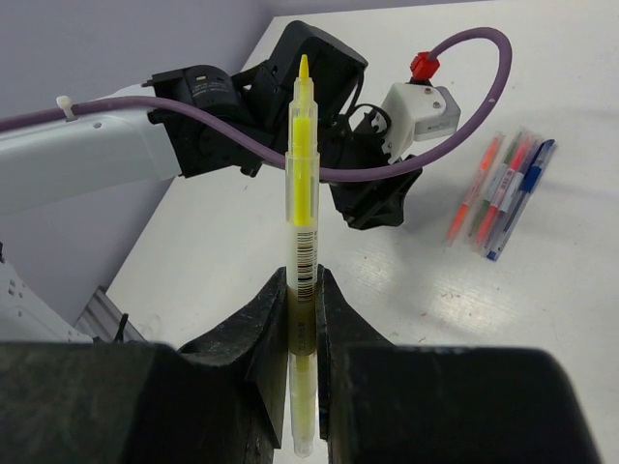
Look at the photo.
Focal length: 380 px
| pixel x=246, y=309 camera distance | 0.10 m |
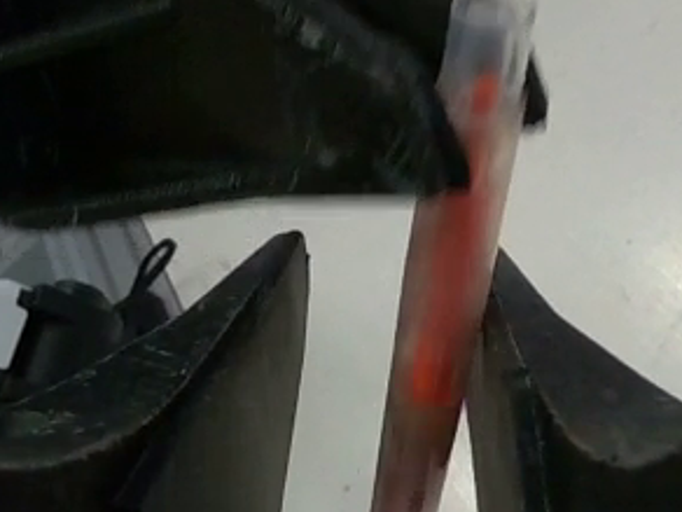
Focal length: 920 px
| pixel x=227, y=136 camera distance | 0.11 m |
